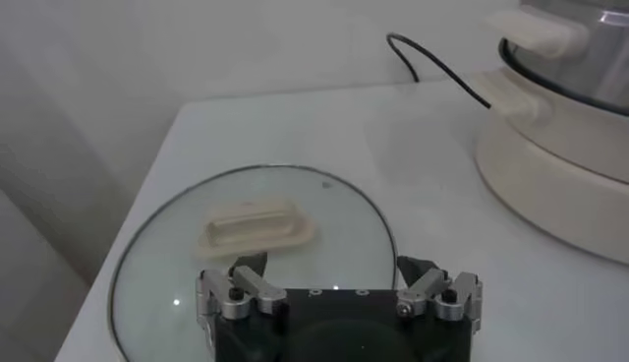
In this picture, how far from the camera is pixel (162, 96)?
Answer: About 610 millimetres.
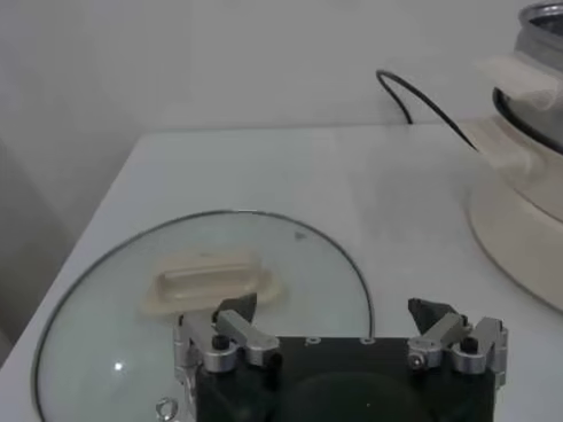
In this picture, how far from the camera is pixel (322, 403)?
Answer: About 125 millimetres.
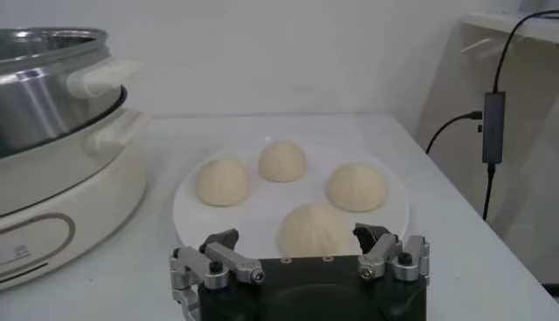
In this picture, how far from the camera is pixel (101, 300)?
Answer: About 289 millimetres.
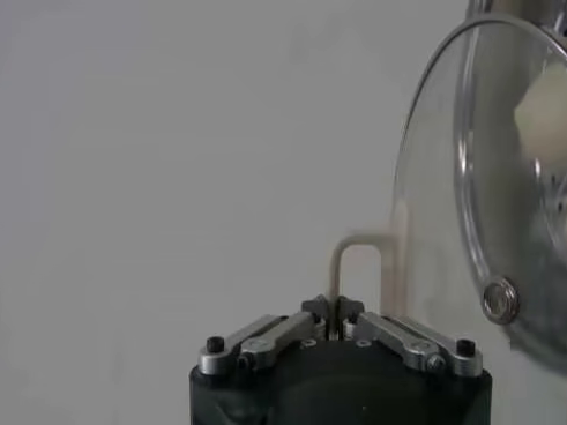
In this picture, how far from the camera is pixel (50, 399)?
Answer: About 518 millimetres.
